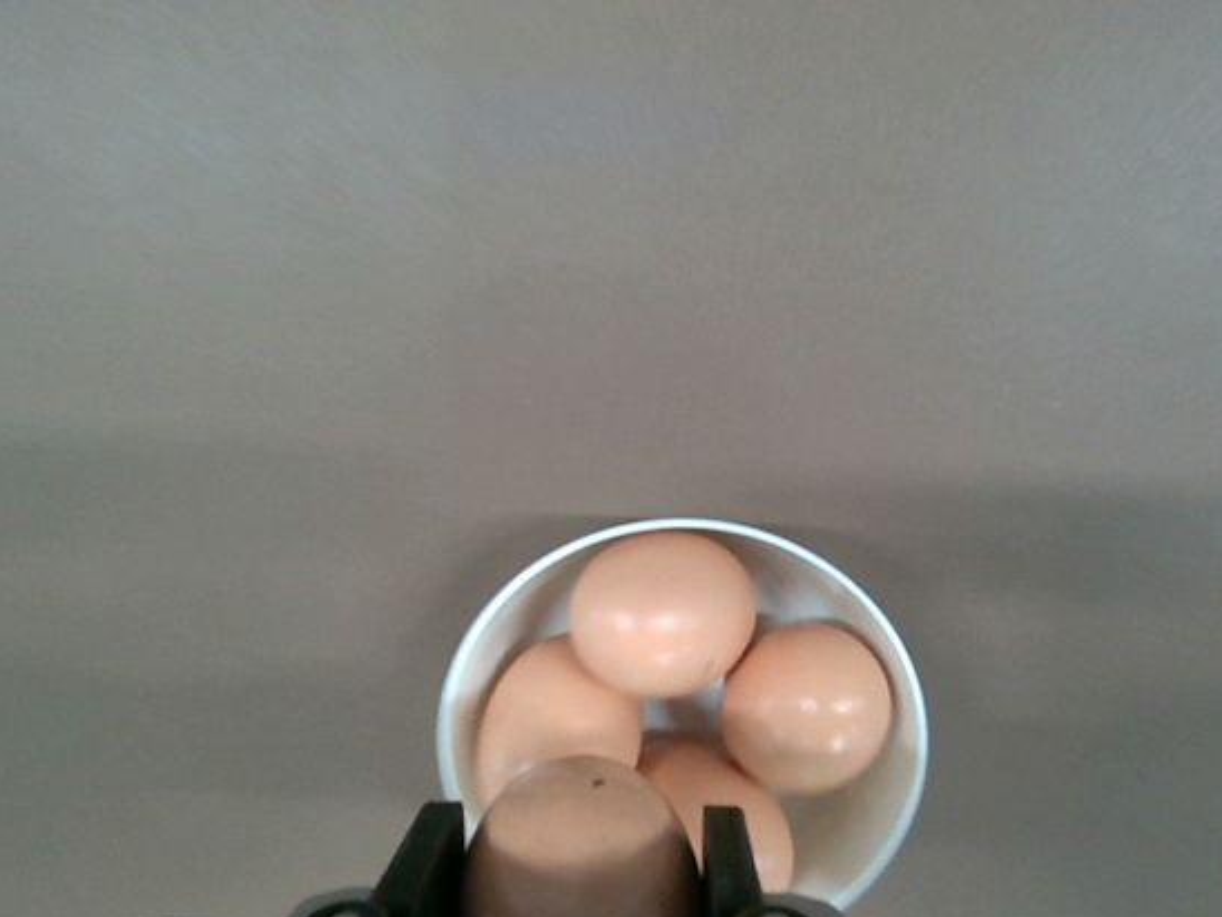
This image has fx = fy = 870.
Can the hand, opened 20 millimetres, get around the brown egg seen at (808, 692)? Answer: no
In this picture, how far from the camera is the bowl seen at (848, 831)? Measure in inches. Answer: Maybe 8.9 inches.
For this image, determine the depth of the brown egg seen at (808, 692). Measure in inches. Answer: The camera is 8.1 inches from the brown egg seen at (808, 692).
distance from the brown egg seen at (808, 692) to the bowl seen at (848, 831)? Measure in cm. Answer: I'd say 4.6 centimetres.
